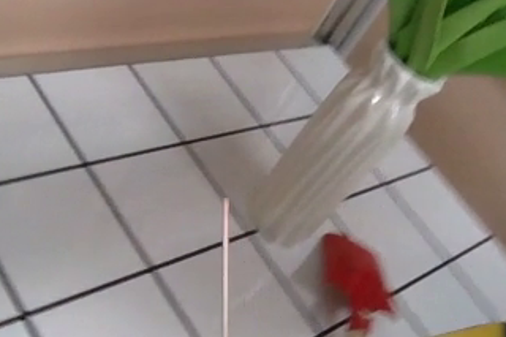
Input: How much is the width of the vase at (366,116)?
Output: 5.8 centimeters
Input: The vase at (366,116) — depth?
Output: 41.4 centimeters
